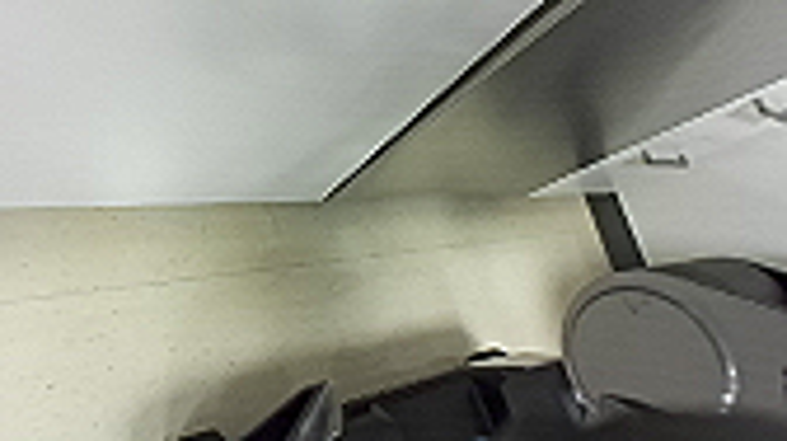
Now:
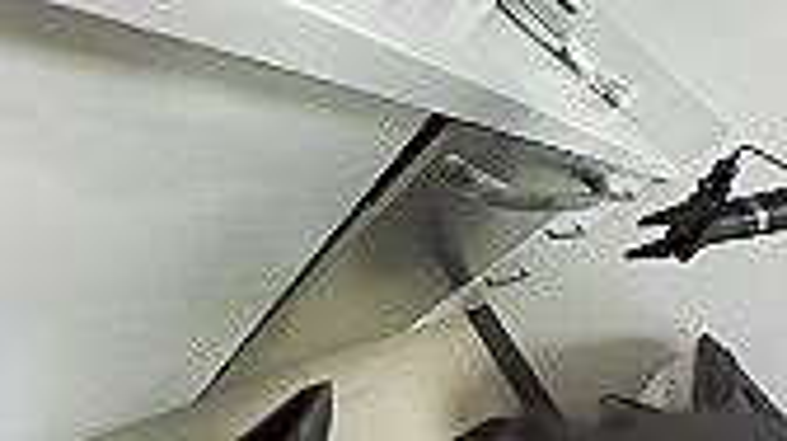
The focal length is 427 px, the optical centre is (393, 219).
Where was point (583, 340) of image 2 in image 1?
[728, 251]
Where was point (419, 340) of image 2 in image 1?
[530, 211]
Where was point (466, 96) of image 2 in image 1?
out of view
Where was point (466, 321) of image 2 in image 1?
[583, 205]
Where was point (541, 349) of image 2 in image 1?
[667, 252]
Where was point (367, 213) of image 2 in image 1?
out of view
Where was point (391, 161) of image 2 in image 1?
out of view
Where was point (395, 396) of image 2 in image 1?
[502, 257]
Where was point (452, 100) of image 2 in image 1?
out of view
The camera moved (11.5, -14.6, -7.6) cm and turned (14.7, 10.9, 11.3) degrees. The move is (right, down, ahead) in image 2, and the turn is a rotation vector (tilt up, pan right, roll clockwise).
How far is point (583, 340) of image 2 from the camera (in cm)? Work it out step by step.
Match in image 1: (728, 251)
Lens distortion: small
With the camera's turn undone = (728, 251) rotated by (-14.7, -10.9, -11.3) degrees = (631, 300)
Parallax in x = 631 - 583 = 48 px
Pixels from centre = 631 - 393 = 238 px
Depth = (focal length × move right - pixels from centre × move ahead) / parallax = (427 × 11.5 - 238 × (-7.6)) / 48 = (4910.5 - (-1808.8)) / 48 = 6719.3 / 48 = 140.0 cm
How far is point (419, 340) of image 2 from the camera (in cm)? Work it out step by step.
Match in image 1: (530, 211)
Lens distortion: small
With the camera's turn undone = (530, 211) rotated by (-14.7, -10.9, -11.3) degrees = (453, 301)
Parallax in y = 301 - 340 = -39 px
Pixels from centre = 301 - 219 = 82 px
Depth = (focal length × move down - pixels from centre × move ahead) / parallax = (427 × (-14.6) - 82 × (-7.6)) / (-39) = (-6234.2 - (-623.2)) / (-39) = -5611 / (-39) = 143.9 cm
